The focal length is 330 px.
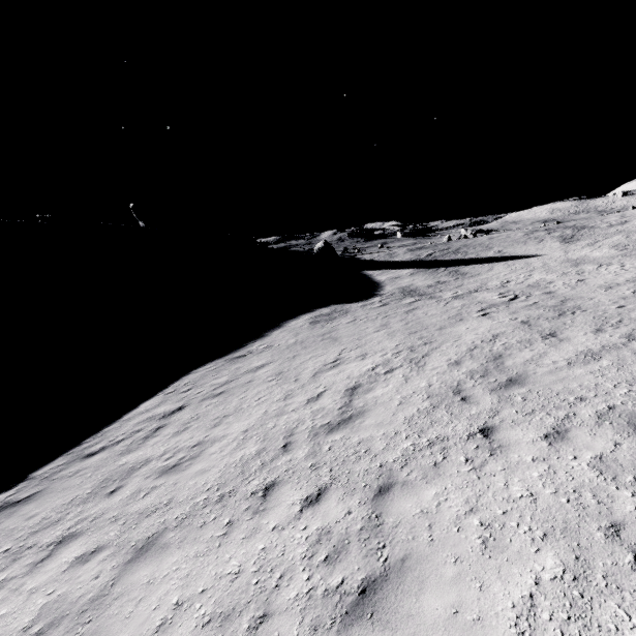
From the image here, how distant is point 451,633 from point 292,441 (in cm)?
489

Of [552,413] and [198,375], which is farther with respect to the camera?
[198,375]

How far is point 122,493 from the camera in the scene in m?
7.49

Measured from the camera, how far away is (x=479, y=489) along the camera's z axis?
4757 mm

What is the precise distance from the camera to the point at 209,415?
10508 mm

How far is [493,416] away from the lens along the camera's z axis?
6428 millimetres

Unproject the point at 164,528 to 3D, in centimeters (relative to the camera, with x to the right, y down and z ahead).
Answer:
(-275, 381, 594)

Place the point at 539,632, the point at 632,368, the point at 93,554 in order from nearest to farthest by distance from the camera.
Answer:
the point at 539,632, the point at 93,554, the point at 632,368

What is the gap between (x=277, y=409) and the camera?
964 cm

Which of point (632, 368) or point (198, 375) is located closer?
point (632, 368)

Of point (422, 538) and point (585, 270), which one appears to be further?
point (585, 270)

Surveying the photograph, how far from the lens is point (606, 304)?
38.4ft

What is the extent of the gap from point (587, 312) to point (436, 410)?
8.00m

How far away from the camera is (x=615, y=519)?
3.74 m

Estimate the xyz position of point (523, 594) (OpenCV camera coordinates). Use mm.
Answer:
(2091, 2814, 3293)

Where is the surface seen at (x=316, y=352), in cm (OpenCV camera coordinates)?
(-4, 150, 1414)

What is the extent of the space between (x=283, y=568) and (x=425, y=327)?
446 inches

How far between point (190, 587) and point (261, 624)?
4.47 ft

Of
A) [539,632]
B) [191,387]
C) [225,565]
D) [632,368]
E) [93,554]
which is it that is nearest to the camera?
[539,632]

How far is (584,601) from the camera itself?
3.08 meters

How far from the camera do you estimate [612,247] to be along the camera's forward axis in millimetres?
24726

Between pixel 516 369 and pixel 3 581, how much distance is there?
442 inches

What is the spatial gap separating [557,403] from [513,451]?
5.97 feet
